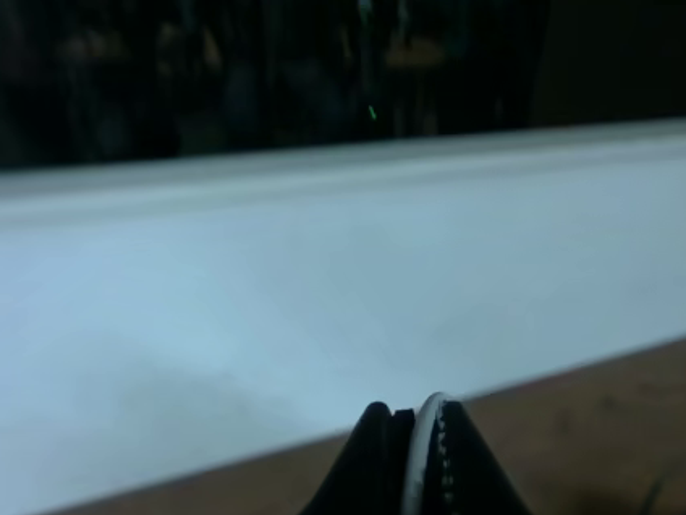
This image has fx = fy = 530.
Of the surface at (400, 232) and the surface at (614, 303), the more distant from the viewpoint is the surface at (614, 303).
The surface at (614, 303) and the surface at (683, 287) sit about 14.3 centimetres from each other.
Measured in 3D, the distance from the surface at (240, 38) to the surface at (46, 425) is 42.8 centimetres.
